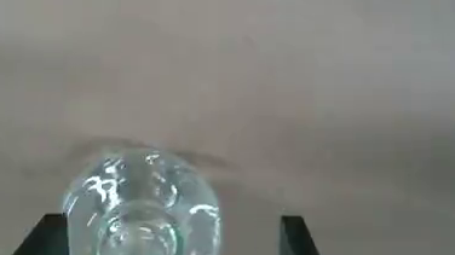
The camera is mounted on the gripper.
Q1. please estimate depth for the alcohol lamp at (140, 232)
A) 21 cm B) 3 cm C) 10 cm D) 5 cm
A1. A

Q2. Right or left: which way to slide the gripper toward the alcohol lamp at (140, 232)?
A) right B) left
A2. B

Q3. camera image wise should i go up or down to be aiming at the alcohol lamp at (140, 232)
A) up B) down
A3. B

